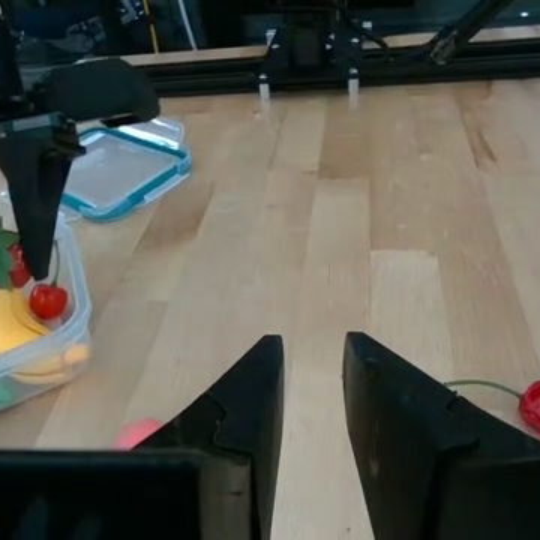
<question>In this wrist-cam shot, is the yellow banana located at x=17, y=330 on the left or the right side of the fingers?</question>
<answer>With respect to the fingers, the yellow banana located at x=17, y=330 is located on the left.</answer>
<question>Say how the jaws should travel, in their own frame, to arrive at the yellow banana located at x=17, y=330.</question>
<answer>Measured from the fingertips in the gripper's own frame, the yellow banana located at x=17, y=330 lies 16.4 centimeters left, 7.7 centimeters down and 16.8 centimeters forward.</answer>
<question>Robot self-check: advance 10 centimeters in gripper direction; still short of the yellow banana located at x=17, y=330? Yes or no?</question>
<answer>Yes.</answer>
